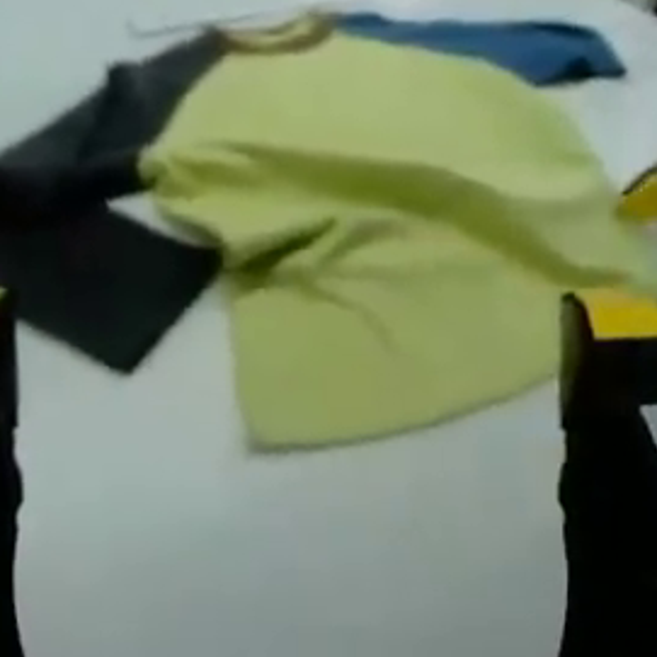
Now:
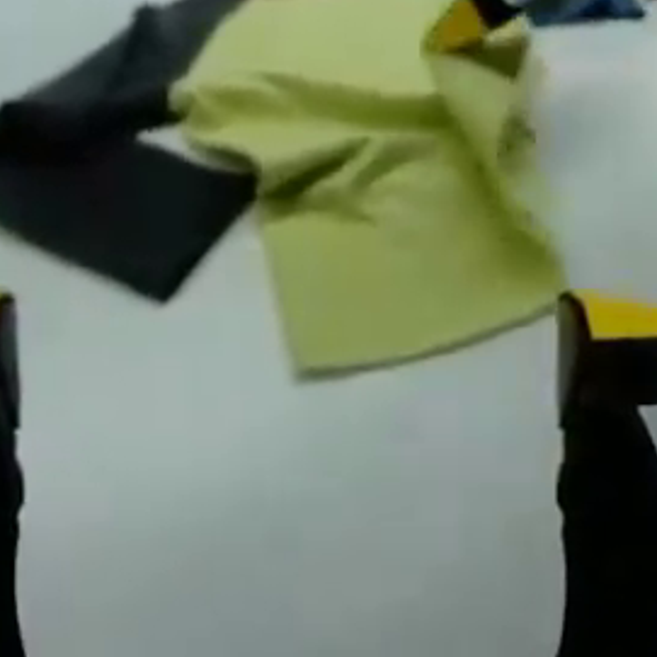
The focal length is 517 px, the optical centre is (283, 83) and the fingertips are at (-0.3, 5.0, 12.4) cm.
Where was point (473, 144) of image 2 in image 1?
[444, 222]
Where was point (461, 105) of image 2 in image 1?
[434, 181]
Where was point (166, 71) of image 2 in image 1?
[137, 136]
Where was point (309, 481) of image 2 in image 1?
[269, 551]
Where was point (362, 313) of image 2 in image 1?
[325, 393]
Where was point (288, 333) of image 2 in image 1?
[249, 410]
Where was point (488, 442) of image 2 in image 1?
[459, 516]
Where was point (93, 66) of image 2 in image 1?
[65, 128]
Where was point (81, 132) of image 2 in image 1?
[49, 198]
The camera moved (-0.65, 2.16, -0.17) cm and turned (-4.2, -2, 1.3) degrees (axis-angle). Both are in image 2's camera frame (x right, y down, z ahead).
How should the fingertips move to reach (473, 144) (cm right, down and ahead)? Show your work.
In image 1: (444, 222)
Lens distortion: too large to triangulate
Estimated depth ~ 28.9 cm
Right of the camera ~ 11.3 cm
Down from the camera ~ 3.6 cm
Offset = (right, down, depth) - fingertips = (11.3, 3.6, 28.9) - (-0.3, 5.0, 12.4) = (11.6, -1.4, 16.5) cm
Is that point where the fingertips would close? no
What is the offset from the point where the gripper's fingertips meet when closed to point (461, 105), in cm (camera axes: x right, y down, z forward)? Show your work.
In image 1: (434, 181)
Lens distortion: too large to triangulate
Estimated depth ~ 29.0 cm
Right of the camera ~ 10.5 cm
Down from the camera ~ 1.3 cm
Offset = (right, down, depth) - fingertips = (10.5, 1.3, 29.0) - (-0.3, 5.0, 12.4) = (10.8, -3.7, 16.6) cm
Is that point where the fingertips would close? no
